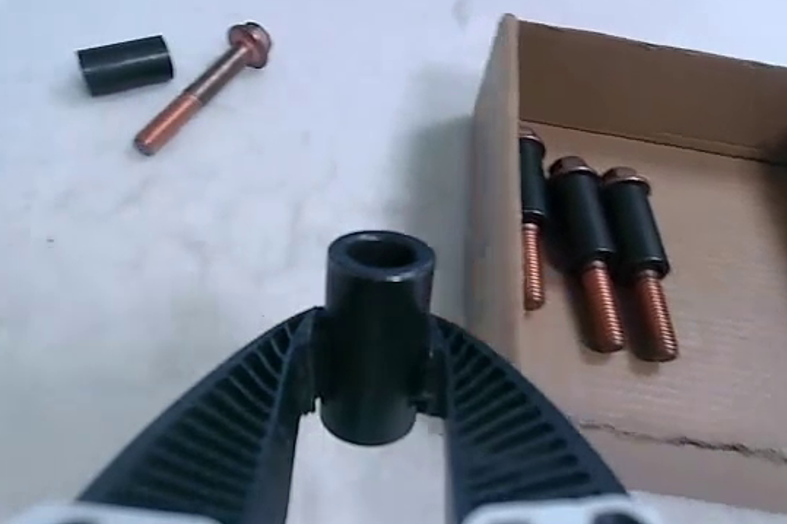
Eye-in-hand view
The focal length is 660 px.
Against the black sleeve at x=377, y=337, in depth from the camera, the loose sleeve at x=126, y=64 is farther.
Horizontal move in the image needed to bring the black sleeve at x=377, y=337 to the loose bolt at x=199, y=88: left.
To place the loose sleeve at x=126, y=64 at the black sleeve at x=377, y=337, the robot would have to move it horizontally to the right in the image.
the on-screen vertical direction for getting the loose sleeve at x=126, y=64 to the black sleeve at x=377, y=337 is down
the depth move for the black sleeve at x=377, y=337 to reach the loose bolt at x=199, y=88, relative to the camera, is farther
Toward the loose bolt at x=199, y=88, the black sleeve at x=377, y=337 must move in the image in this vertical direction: up.
